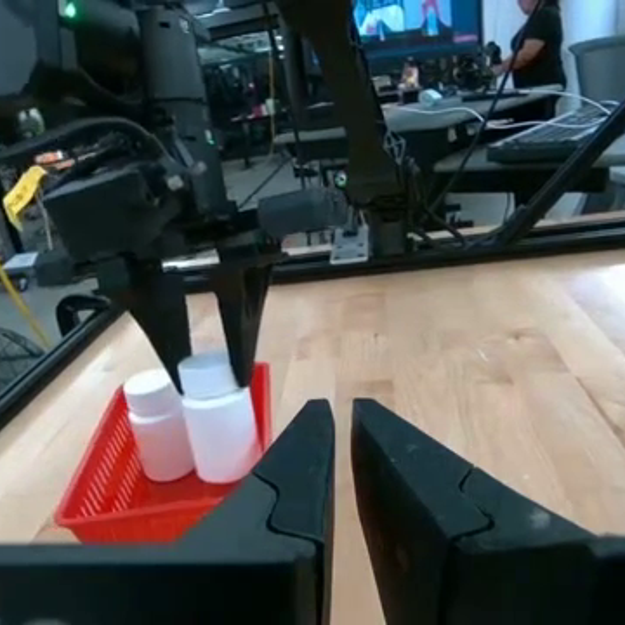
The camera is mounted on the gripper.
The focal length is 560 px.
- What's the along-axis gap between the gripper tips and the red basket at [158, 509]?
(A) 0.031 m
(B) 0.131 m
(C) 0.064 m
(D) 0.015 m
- B
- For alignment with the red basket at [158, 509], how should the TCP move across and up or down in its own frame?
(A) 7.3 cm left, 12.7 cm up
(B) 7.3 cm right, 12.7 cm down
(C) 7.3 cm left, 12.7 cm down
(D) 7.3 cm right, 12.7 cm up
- C
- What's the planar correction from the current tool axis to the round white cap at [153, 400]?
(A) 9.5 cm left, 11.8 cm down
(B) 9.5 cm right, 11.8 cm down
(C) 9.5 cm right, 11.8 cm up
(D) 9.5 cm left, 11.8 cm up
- A
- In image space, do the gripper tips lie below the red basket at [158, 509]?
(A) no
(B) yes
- A
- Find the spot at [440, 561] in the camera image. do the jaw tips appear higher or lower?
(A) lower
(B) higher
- B
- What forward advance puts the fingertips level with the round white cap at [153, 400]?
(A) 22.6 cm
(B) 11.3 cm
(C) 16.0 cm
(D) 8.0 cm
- A
